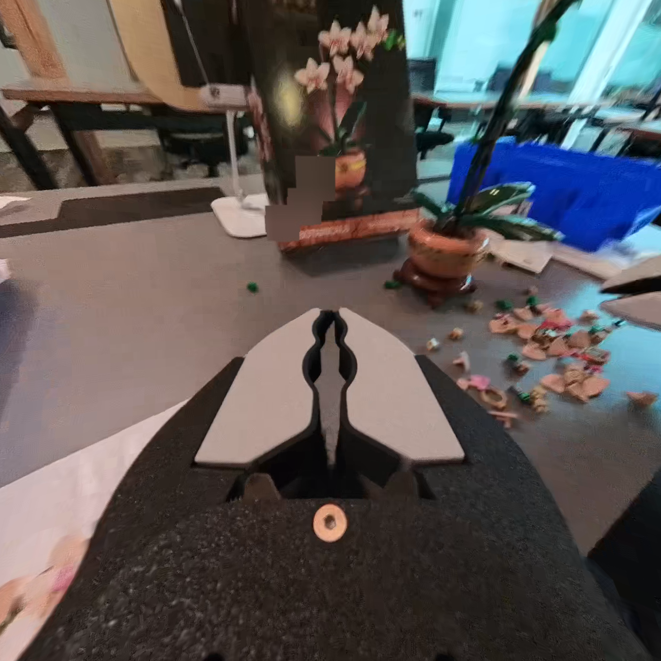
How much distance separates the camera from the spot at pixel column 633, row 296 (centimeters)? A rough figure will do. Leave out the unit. 17
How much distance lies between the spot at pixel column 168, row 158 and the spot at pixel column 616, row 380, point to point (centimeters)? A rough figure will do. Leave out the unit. 328
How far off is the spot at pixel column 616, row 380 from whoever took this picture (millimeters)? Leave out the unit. 244
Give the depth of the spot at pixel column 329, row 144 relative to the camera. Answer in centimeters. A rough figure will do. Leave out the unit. 31
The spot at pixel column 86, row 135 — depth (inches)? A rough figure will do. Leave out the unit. 76
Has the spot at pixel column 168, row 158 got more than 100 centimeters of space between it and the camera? yep
